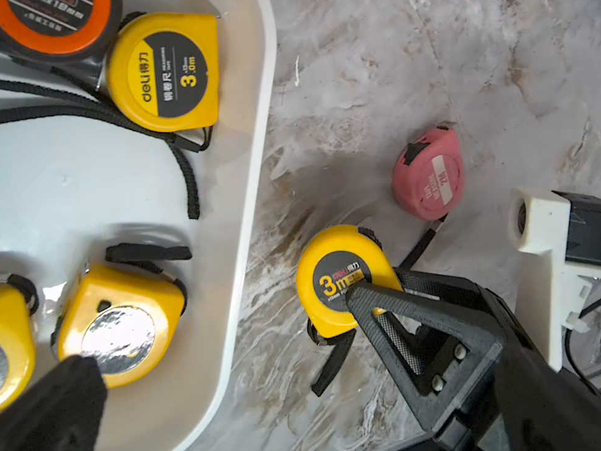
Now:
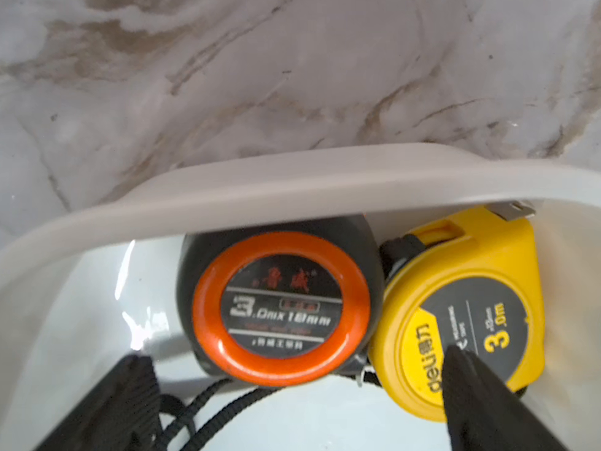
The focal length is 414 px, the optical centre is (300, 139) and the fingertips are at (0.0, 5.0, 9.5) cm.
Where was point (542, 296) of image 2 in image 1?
[219, 65]
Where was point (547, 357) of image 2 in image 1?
[218, 104]
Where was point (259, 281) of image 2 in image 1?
out of view
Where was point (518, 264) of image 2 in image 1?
[206, 39]
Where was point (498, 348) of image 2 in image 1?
[188, 86]
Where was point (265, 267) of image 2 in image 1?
out of view
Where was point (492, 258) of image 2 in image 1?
[192, 27]
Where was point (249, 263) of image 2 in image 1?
out of view
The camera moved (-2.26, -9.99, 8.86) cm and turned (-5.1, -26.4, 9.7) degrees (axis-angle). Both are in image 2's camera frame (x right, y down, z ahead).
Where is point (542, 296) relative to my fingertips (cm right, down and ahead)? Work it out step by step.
Same point in image 1: (219, 65)
Lens distortion: small
Without the rotation = (219, 65) rotated by (5.1, 26.4, -9.7) degrees = (398, 23)
Shift in y = 23 − 296 = -273 px
Pixels from centre = 23 − 139 = -116 px
Depth = (focal length × move down − pixels from centre × move ahead) / shift = (414 × (-9.99) − (-116) × 8.86) / (-273) = (-4135.86 − (-1027.76)) / (-273) = -3108.1 / (-273) = 11.4 cm
Right of the camera ≈ 6.7 cm
Down from the camera ≈ 4.0 cm
From the fingertips = (right, down, depth) − fingertips = (6.7, 4.0, 11.4) − (0.0, 5.0, 9.5) = (6.7, -1.0, 1.9) cm
If I closed now, would that point be between the fingertips? no
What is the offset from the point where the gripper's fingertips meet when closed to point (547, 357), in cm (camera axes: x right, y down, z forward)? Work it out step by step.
Same point in image 1: (218, 104)
Lens distortion: small
Without the rotation = (218, 104) rotated by (5.1, 26.4, -9.7) degrees = (404, 63)
Shift in y = 63 − 357 = -294 px
Pixels from centre = 63 − 139 = -76 px
Depth = (focal length × move down − pixels from centre × move ahead) / shift = (414 × (-9.99) − (-76) × 8.86) / (-294) = (-4135.86 − (-673.36)) / (-294) = -3462.5 / (-294) = 11.8 cm
Right of the camera ≈ 7.0 cm
Down from the camera ≈ 5.8 cm
From the fingertips = (right, down, depth) − fingertips = (7.0, 5.8, 11.8) − (0.0, 5.0, 9.5) = (7.0, 0.8, 2.3) cm
If I closed now, would that point be between the fingertips? no
